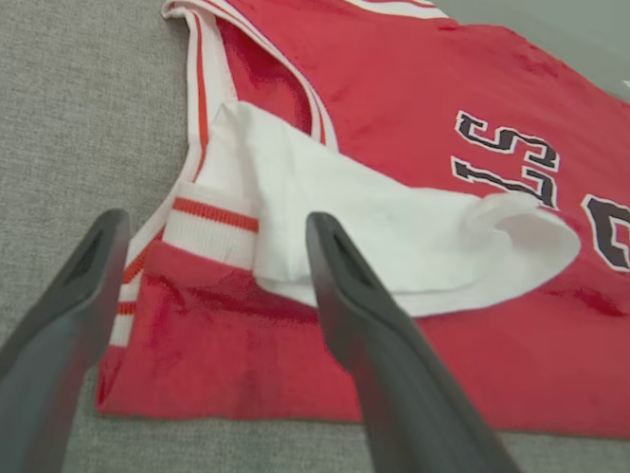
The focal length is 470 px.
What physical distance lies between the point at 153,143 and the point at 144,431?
0.092 m

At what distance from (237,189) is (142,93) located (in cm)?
6.8

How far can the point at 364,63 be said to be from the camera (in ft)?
0.773

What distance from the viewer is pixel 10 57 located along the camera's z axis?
138 mm

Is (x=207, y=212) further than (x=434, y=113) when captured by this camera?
No

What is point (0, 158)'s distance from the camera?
0.121m

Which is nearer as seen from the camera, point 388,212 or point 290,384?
point 290,384

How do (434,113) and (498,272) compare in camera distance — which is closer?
(498,272)

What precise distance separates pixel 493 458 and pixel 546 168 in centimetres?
23.4

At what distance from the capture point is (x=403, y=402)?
71 mm

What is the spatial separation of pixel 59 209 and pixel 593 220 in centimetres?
24.8

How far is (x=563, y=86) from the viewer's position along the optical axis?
0.345m

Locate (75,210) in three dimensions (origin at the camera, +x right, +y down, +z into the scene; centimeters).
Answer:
(-7.2, -0.7, 12.7)

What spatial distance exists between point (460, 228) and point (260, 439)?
3.84 inches

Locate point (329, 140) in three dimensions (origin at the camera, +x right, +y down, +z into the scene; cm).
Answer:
(0.5, -3.8, 18.6)

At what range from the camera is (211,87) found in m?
0.175

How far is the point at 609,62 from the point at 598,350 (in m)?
0.414

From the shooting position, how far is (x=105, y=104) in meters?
0.149

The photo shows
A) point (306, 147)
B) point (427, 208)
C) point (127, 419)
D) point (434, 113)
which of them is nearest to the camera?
point (127, 419)

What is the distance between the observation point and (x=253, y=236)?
0.119 m

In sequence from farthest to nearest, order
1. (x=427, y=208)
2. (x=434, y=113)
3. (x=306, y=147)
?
(x=434, y=113), (x=427, y=208), (x=306, y=147)

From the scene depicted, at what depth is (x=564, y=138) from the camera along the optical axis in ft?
0.978

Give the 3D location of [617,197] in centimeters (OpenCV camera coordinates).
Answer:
(16.0, -2.2, 28.9)
